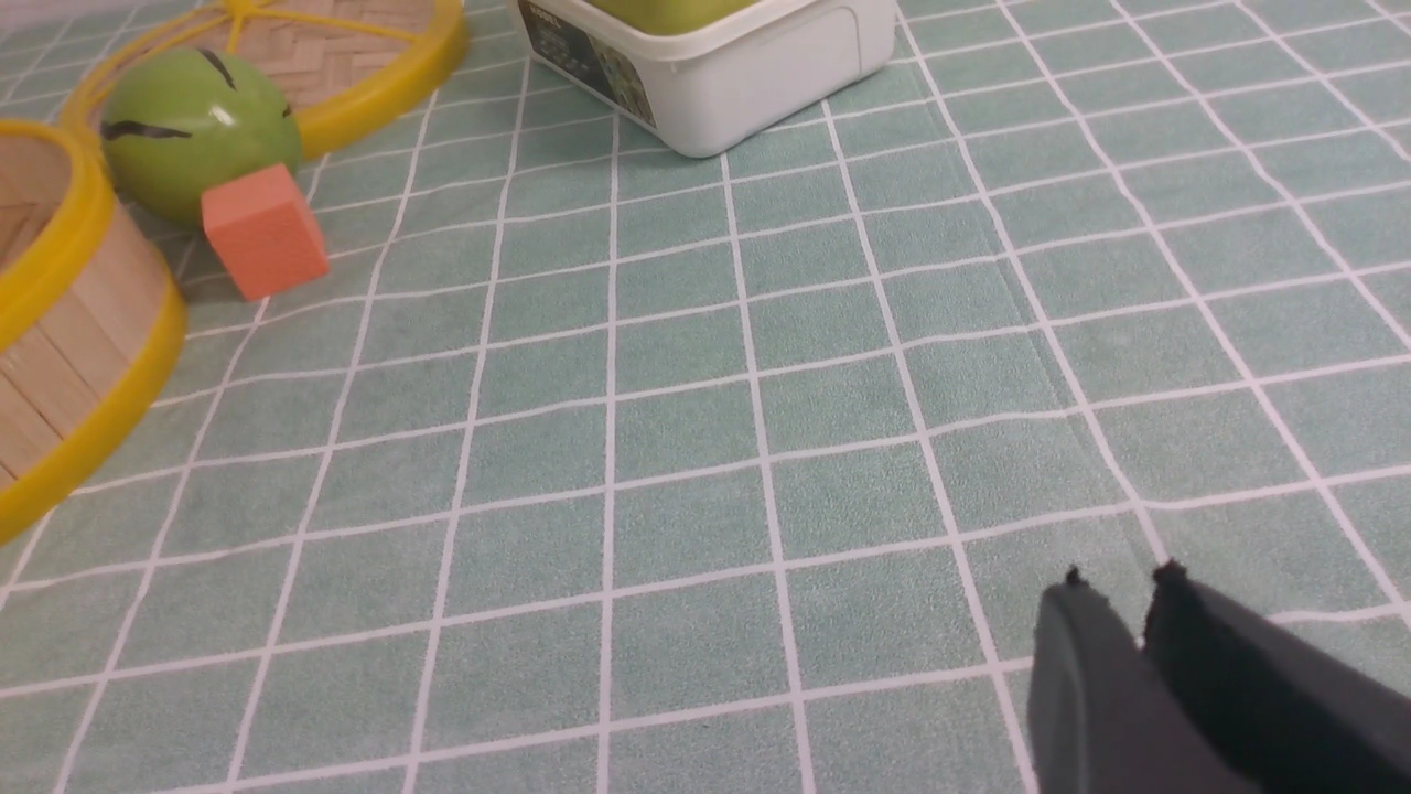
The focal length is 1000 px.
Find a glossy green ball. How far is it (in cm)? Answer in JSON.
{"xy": [198, 117], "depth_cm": 40.5}
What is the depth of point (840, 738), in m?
0.238
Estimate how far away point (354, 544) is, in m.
0.308
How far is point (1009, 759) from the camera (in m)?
0.228
